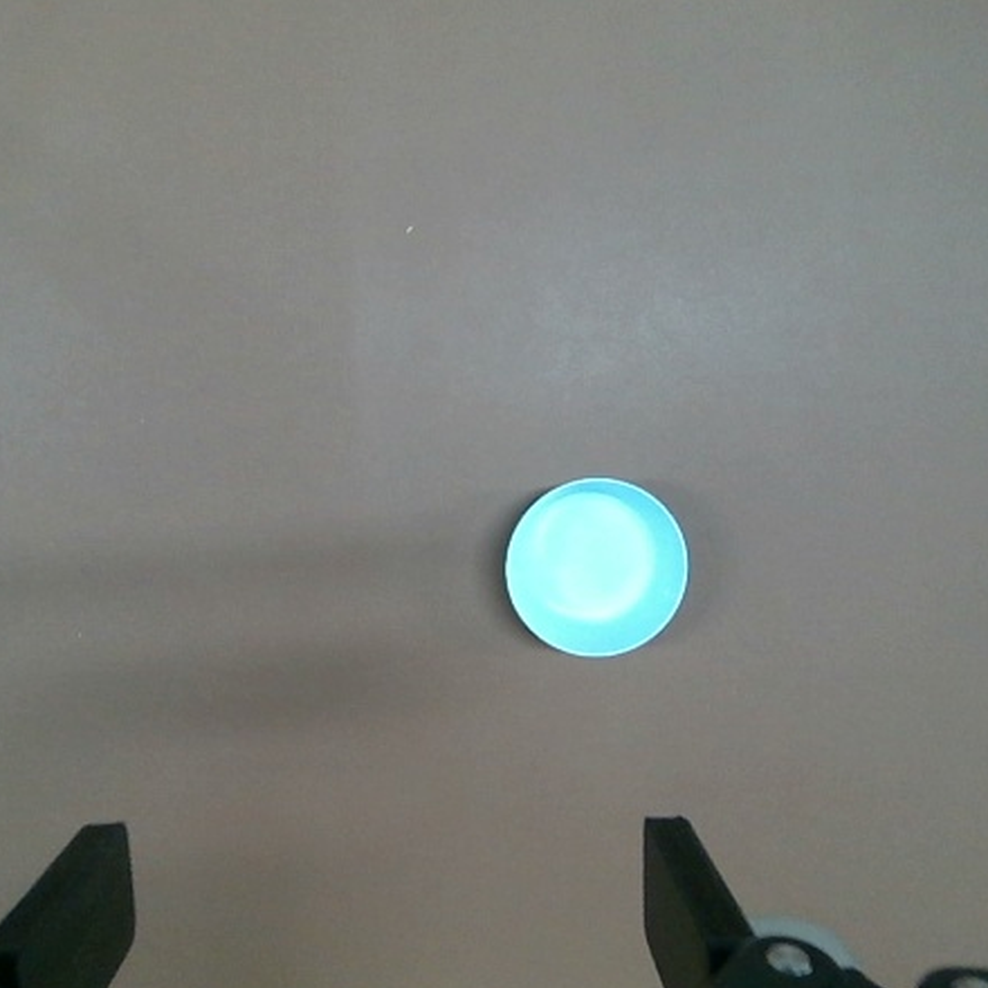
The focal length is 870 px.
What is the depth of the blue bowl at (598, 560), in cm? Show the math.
True span ≈ 12.1 cm
Edges: (506, 568), (688, 568)
Span in pixels = 688 − 506 = 182 px
Distance = focal length × true span ÷ span in pixels = 870 × 12.1 ÷ 182 = 57.8 cm
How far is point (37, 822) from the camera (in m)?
0.65
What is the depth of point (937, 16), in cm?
56.8
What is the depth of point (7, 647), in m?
0.64
